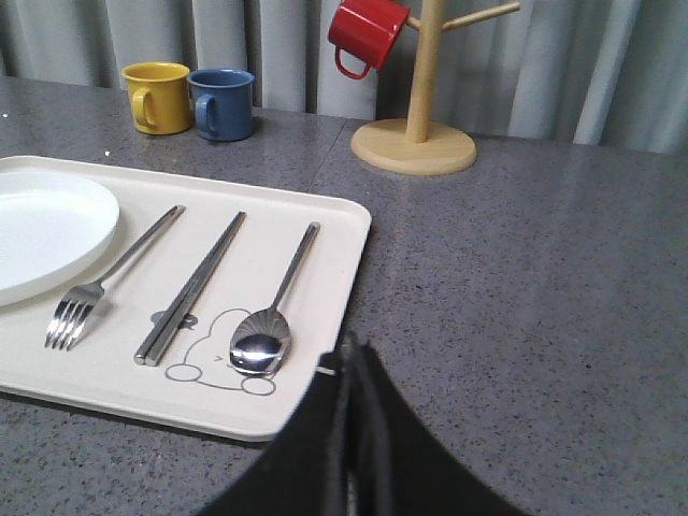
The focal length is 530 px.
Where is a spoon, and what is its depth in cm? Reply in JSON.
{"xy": [261, 339], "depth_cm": 33.4}
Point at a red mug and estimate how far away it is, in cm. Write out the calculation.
Position in the image: (367, 26)
Edges: (333, 19), (390, 48)
Size in the image = √((390 − 333)² + (48 − 19)²) = 64 px
Physical size ≈ 6.8 cm
Distance = focal length × physical size / size in the image = 530 × 6.8 / 64 = 56.3 cm
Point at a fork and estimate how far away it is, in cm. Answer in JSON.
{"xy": [80, 300], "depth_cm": 34.9}
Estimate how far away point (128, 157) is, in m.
0.570
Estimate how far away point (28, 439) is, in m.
0.278
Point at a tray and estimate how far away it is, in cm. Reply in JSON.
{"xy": [191, 391], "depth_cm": 30.8}
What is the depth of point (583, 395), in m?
0.324
